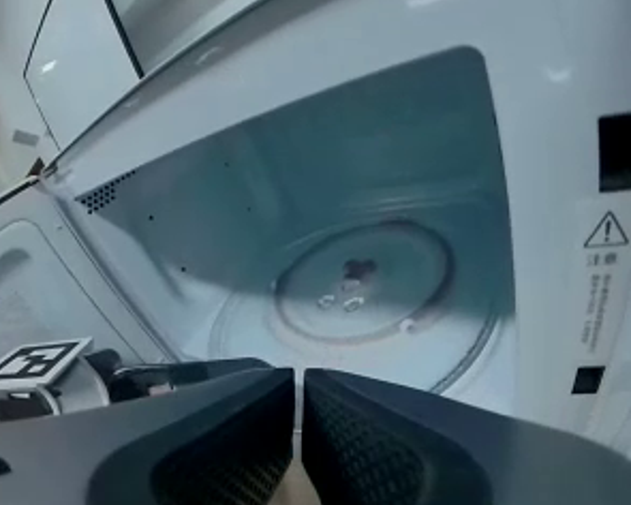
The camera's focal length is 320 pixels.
Comparing the surface at <251, 272> with the surface at <208, 46>, the object at greater depth is the surface at <251, 272>.
From the camera's viewpoint, the farther of the surface at <503, 309> and the surface at <223, 332> is the surface at <223, 332>.
Of the surface at <152, 206> and the surface at <206, 283>, the one sitting further away is the surface at <206, 283>.
The surface at <223, 332> and the surface at <206, 283> are 63 millimetres apart.
